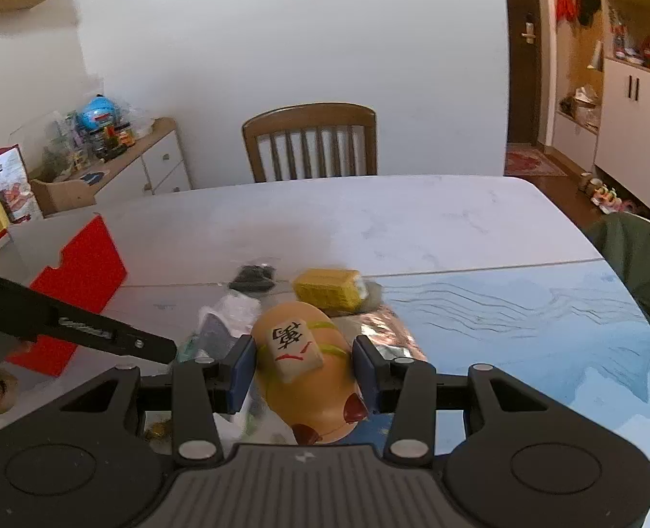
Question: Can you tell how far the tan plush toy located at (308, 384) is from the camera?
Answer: It's 4.8 in away.

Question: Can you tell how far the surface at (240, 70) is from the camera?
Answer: It's 44.6 in away.

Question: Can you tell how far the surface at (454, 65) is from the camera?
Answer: It's 43.3 in away.

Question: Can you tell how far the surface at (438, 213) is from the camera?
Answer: It's 21.4 in away.

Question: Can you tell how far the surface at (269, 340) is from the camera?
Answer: It's 5.5 in away.

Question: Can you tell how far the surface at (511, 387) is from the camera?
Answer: It's 3.0 in away.

